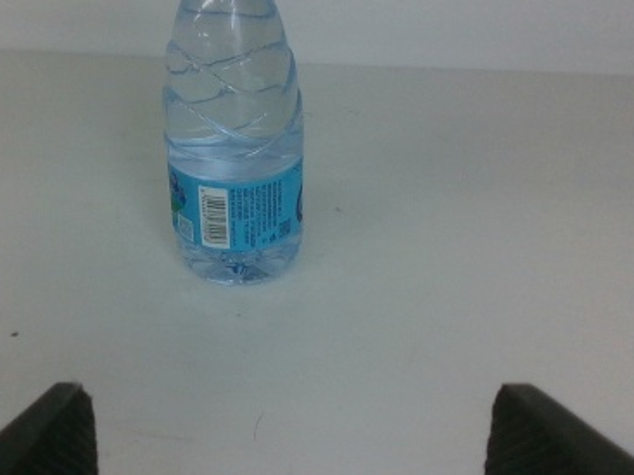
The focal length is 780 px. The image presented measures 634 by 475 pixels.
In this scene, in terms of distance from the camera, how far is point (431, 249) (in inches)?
16.88

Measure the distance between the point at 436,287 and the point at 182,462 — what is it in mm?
162

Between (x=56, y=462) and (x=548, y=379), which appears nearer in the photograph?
(x=56, y=462)

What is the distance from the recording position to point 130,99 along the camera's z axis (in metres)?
0.579

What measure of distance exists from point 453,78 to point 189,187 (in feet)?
1.087

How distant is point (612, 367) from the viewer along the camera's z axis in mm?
358

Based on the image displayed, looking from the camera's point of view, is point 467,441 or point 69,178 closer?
point 467,441

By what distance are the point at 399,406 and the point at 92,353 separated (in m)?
0.139

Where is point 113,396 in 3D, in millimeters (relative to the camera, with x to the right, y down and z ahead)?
(-87, 68, 330)

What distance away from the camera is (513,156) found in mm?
522

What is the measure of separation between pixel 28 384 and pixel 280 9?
38.7 centimetres

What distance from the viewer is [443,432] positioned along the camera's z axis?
0.322 meters

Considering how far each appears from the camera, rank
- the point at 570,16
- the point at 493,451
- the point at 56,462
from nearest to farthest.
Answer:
the point at 56,462
the point at 493,451
the point at 570,16

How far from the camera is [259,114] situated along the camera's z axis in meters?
0.338

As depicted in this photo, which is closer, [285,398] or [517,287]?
[285,398]

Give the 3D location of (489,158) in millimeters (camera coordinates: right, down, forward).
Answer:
(111, -52, 519)

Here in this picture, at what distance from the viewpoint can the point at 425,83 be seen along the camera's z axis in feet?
2.026

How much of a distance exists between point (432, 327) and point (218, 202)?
0.117 metres

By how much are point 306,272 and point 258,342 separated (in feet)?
0.198

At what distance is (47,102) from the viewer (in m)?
0.569

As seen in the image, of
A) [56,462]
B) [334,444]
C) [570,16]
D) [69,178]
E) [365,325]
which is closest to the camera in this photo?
[56,462]

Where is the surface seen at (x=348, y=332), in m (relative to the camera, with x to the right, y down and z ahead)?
(0.014, 0.045, 0.370)

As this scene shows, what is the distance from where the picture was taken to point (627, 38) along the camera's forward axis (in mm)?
616
